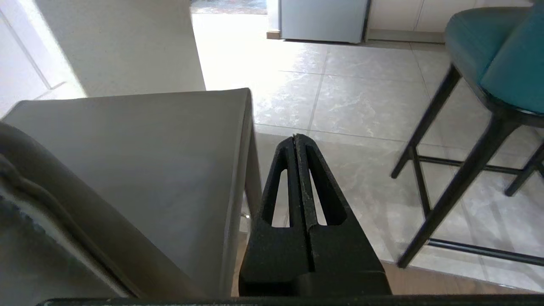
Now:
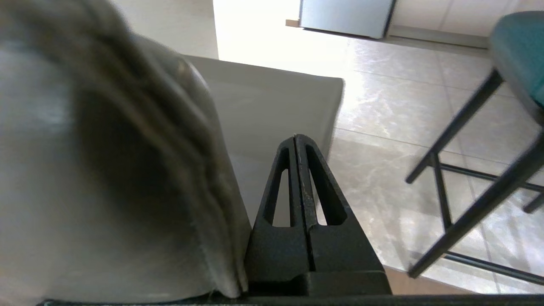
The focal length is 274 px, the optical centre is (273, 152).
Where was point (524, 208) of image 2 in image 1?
[505, 192]
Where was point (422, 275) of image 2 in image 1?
[411, 265]
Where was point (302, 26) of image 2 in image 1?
[283, 38]
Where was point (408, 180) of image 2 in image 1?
[392, 175]
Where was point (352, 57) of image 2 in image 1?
[333, 63]
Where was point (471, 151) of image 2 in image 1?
[452, 142]
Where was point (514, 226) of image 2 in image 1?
[496, 210]
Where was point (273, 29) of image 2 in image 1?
[254, 42]
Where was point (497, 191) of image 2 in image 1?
[464, 176]
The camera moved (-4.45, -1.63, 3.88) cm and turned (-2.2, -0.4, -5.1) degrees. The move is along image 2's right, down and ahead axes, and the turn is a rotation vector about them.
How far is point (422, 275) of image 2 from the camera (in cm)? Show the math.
Same point in image 1: (411, 265)
Lens distortion: small
Without the rotation = (411, 265) rotated by (2.2, 0.4, 5.1) degrees = (401, 265)
Parallax in x = 401 − 422 = -21 px
Pixels from centre = 401 − 273 = 128 px
Depth = (focal length × move right − pixels from centre × move ahead) / parallax = (274 × (-4.45) − 128 × 3.88) / (-21) = (-1219.3 − 496.64) / (-21) = -1715.94 / (-21) = 81.7 cm
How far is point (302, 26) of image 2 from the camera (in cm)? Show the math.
Same point in image 1: (283, 38)
Lens distortion: small
Without the rotation = (283, 38) rotated by (2.2, 0.4, 5.1) degrees = (296, 27)
Parallax in x = 296 − 302 = -6 px, too small to triangulate
Depth ≈ 216.8 cm
